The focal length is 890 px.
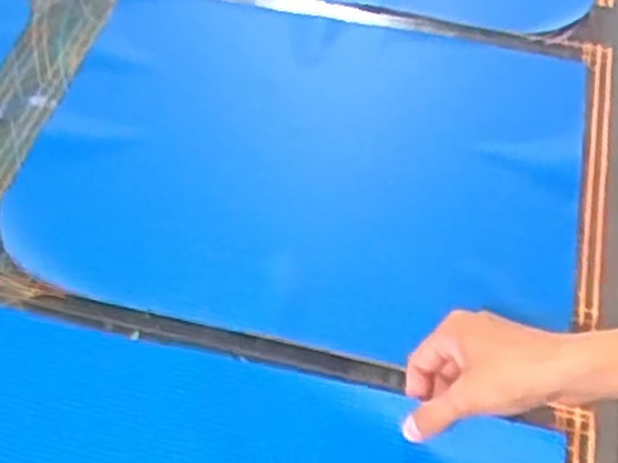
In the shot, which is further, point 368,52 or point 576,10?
point 576,10

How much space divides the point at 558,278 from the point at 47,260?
0.409 meters

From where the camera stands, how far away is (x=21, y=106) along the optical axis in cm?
83.9

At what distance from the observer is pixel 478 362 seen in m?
0.578

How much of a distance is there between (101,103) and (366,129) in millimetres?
258

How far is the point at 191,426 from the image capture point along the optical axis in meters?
0.651

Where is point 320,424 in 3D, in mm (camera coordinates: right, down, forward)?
(8, 137, 644)

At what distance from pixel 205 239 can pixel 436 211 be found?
20.7cm

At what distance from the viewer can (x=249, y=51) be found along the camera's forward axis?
2.971 feet

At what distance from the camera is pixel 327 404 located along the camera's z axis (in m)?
0.651

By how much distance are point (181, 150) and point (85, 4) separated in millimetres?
223

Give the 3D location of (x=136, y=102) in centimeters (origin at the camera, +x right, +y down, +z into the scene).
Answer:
(-17.1, -12.8, 87.4)

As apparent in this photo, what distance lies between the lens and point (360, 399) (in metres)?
0.652

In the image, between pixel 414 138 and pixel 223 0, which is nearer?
pixel 414 138

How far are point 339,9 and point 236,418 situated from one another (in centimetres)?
45.3

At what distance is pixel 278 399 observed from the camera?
2.151 ft

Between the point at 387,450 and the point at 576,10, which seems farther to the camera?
the point at 576,10

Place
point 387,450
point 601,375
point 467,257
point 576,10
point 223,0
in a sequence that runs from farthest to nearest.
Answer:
1. point 576,10
2. point 223,0
3. point 467,257
4. point 387,450
5. point 601,375

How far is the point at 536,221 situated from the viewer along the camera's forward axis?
0.768 metres

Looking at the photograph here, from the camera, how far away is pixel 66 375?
67.7 centimetres

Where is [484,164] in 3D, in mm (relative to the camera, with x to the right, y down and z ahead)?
(160, -61, 811)

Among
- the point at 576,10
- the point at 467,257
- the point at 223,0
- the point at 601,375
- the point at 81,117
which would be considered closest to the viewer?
the point at 601,375

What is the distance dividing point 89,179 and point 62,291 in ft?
0.431
